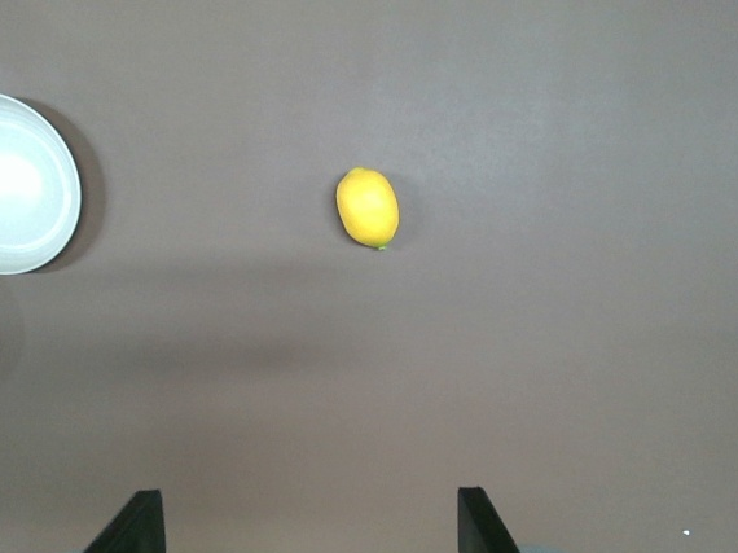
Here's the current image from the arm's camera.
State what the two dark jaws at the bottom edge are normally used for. Gripping and picking up objects
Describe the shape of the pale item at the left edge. It is round, with part of it cut off by the edge of the photo.
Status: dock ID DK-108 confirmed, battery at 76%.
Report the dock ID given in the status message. The dock ID is DK-108.
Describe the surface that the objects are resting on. A plain, smooth grey-brown surface
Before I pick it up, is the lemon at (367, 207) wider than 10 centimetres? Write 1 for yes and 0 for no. 0
